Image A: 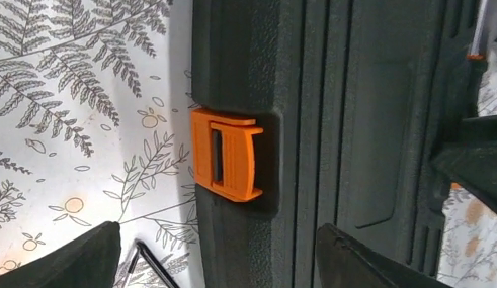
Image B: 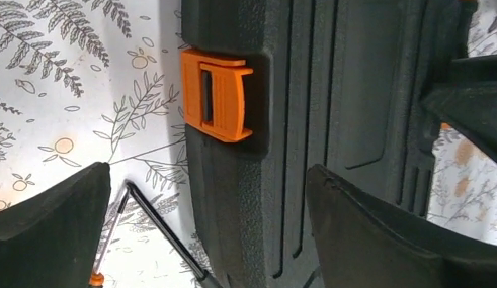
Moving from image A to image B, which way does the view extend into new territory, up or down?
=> Down
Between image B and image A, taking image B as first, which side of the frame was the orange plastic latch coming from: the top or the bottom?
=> The top
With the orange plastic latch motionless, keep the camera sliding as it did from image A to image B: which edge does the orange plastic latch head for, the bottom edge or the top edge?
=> The top edge
